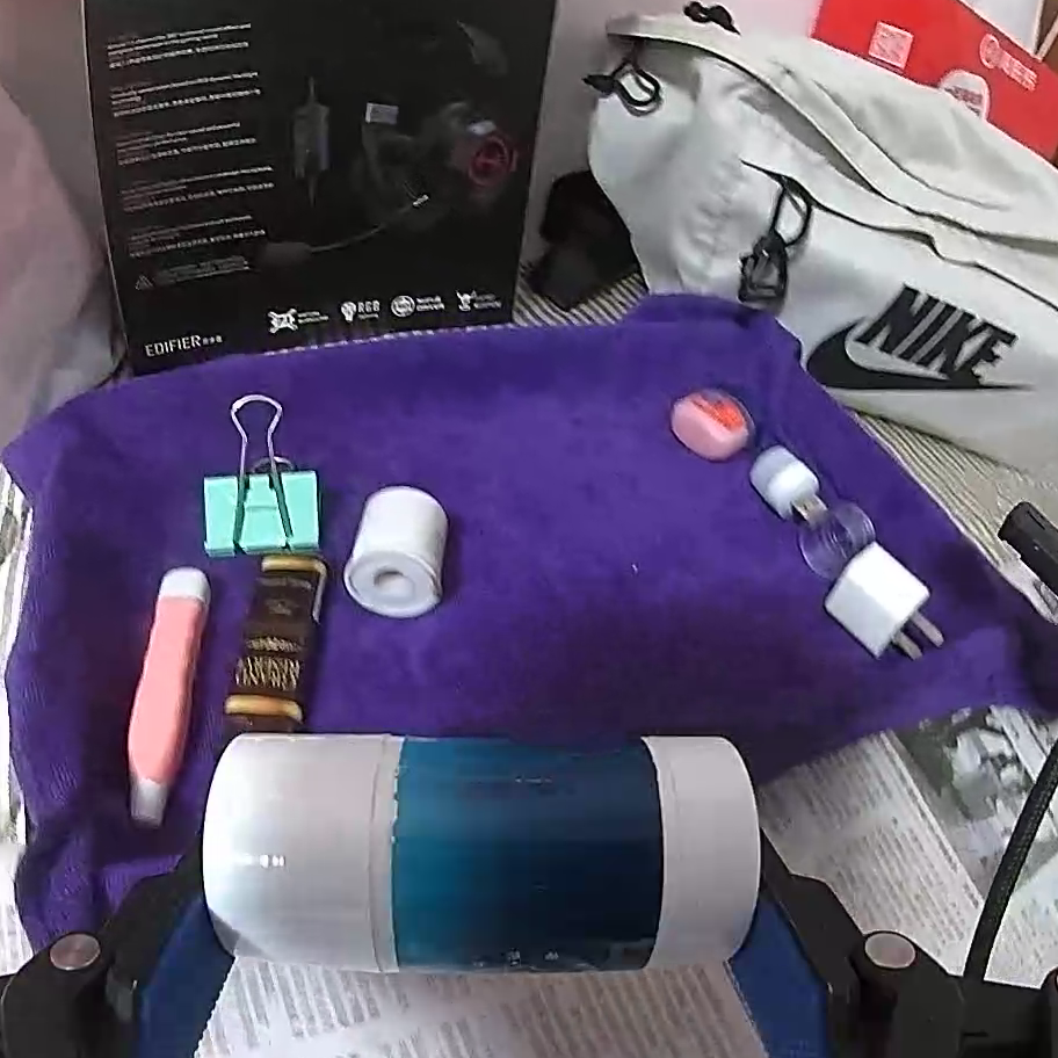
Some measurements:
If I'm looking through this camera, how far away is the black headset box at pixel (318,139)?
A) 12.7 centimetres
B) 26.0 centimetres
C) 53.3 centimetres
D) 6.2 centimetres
B
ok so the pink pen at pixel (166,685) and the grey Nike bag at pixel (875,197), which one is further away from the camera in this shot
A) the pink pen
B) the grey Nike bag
B
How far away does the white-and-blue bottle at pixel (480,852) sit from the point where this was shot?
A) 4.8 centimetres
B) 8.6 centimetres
B
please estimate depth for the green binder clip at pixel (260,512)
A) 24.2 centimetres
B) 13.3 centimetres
A
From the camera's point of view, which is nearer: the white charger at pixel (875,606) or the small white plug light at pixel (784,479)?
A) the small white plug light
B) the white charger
B
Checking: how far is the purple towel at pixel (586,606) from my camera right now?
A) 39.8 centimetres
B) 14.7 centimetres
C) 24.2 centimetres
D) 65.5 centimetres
C
